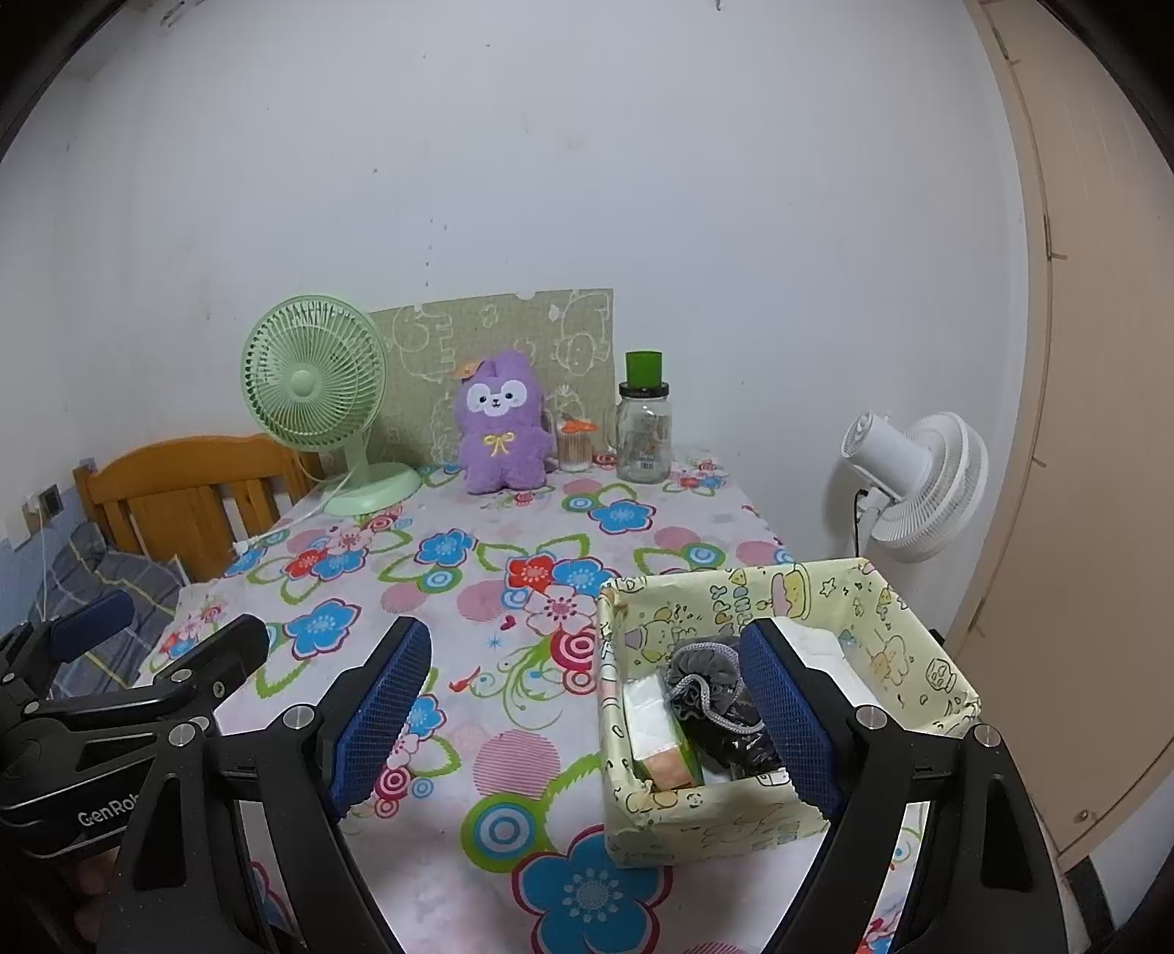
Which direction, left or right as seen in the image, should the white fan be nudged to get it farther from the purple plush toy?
right

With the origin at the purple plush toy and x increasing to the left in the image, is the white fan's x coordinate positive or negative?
negative

